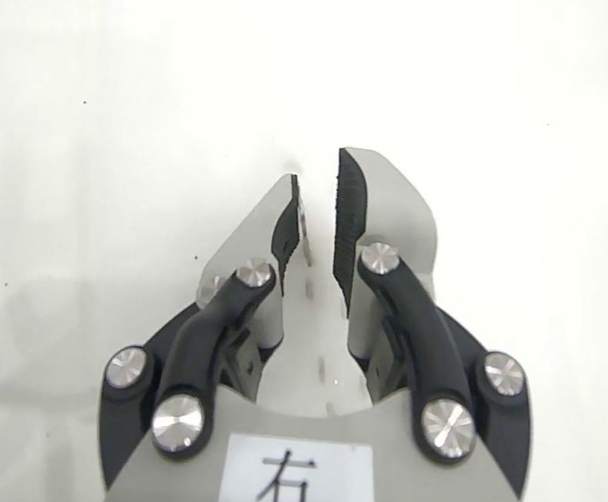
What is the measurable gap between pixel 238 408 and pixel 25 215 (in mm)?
118

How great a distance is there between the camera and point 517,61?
0.650 feet

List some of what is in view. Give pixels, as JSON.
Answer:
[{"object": "thin metal key", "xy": [298, 233]}]

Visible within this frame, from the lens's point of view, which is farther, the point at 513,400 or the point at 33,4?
the point at 33,4

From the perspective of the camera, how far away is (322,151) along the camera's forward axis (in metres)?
0.16

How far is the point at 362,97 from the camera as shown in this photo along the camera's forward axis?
6.65 inches

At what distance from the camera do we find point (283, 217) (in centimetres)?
10.6

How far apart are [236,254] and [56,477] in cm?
10.3

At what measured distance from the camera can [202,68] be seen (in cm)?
15.1

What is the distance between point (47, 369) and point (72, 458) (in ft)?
0.10

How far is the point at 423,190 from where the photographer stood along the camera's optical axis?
171 mm

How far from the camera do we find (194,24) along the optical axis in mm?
152

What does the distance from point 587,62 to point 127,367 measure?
0.30m

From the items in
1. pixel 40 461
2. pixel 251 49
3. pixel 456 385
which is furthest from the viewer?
pixel 251 49

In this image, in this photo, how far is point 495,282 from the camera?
0.18 meters

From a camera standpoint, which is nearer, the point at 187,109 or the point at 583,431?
the point at 187,109

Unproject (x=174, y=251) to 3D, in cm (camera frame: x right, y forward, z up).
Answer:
(-4.9, 14.2, 0.0)

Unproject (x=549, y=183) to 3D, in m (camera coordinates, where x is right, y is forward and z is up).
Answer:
(0.132, 0.193, 0.035)
